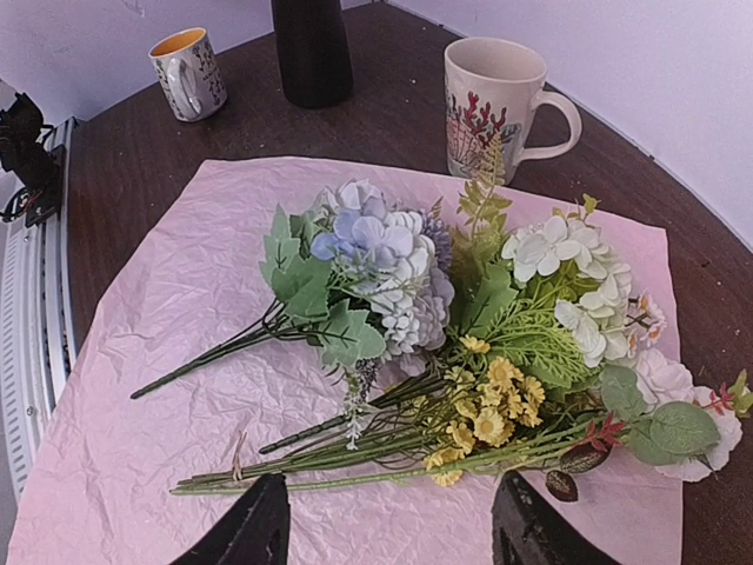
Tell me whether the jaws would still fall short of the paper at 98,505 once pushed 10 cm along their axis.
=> No
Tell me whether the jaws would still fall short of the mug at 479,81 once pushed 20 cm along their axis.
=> Yes
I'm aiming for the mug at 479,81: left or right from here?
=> right
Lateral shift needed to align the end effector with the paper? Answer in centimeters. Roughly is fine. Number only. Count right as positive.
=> -24
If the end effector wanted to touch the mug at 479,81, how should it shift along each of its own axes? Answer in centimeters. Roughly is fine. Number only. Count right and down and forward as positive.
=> 8, -12, 27
